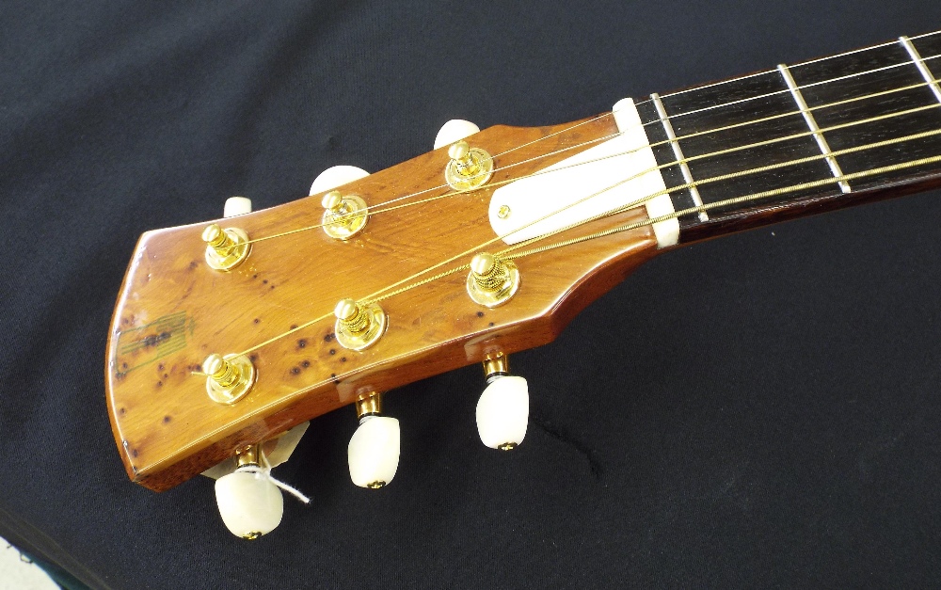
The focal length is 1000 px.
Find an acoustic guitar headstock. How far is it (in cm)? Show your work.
Location: (350, 298)
Edge pixels: (109, 392), (644, 208)
Span in the image = sqrt((644 - 109)^2 + (392 - 208)^2) = 566 px
Physical span ≈ 16.3 cm
Depth = focal length * physical span / span in the image = 1000 * 16.3 / 566 = 28.8 cm
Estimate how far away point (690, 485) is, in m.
0.335
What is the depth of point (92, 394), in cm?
35.9
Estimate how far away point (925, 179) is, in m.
0.283
